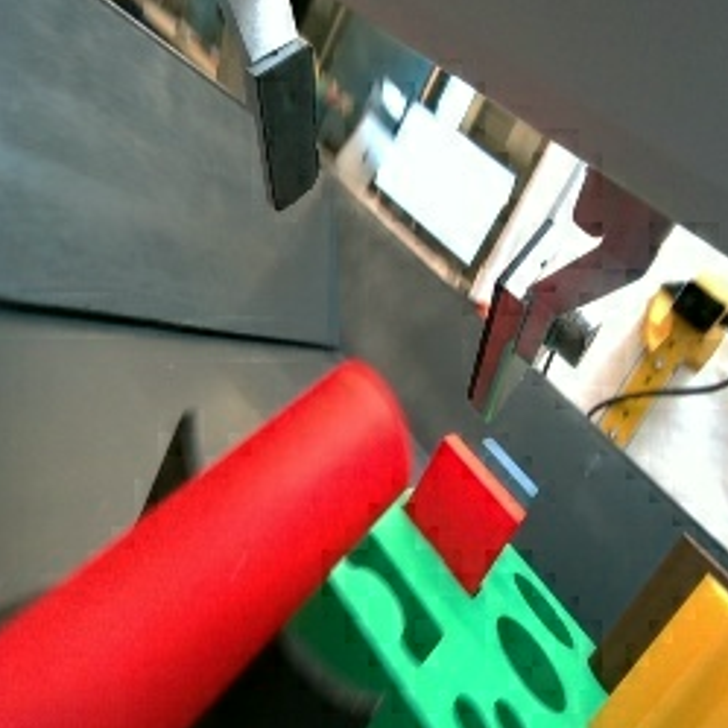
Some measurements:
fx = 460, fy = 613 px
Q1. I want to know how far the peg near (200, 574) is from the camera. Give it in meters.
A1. Its depth is about 0.132 meters.

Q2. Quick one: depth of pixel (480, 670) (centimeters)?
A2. Estimated at 25.1 centimeters.

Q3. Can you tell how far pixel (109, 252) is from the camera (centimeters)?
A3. Its depth is about 35.1 centimeters.

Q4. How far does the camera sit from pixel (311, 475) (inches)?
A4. Around 6.1 inches.

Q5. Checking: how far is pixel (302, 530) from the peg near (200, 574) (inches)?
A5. approx 1.3 inches

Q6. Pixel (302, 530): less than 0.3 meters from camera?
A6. yes

